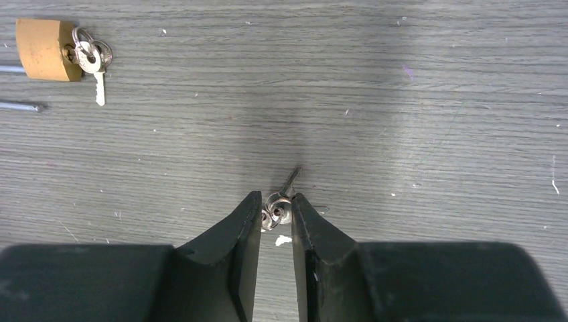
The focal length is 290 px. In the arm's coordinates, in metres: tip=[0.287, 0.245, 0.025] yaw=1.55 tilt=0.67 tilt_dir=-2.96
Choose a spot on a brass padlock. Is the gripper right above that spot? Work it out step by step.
Brass padlock: at (44, 39)
Where the gripper would land: (278, 192)
Offset right in the image: about -0.118 m
Offset up in the image: about 0.080 m
Image right, in the arm's axes = (cos(yaw), sin(yaw)) = (cos(1.55), sin(1.55)) = (0.021, 1.000)
Image up, in the arm's axes = (-sin(yaw), cos(yaw)) = (-1.000, 0.021)
Move = offset right * image right + offset up * image up = -0.118 * (0.021, 1.000) + 0.080 * (-1.000, 0.021) = (-0.082, -0.116) m
Goal = tip + move = (0.287, 0.245) + (-0.082, -0.116) = (0.205, 0.129) m
Length of the move = sqrt((-0.082)^2 + (-0.116)^2) = 0.142 m
Lined up (within 0.02 m)? 0.142 >= 0.02, so no
